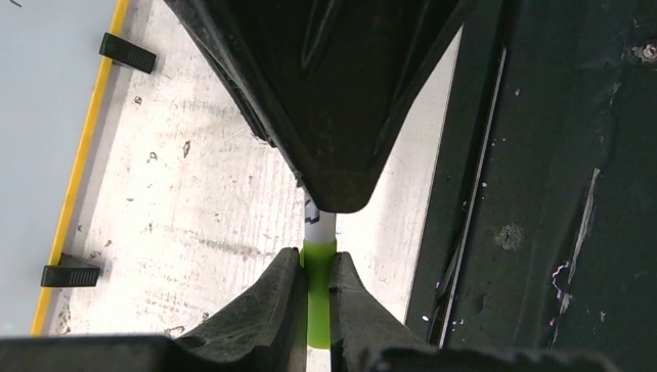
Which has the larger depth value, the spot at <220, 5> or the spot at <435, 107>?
spot at <435, 107>
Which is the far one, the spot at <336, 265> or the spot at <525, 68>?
spot at <525, 68>
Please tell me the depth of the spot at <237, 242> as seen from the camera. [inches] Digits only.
11.2
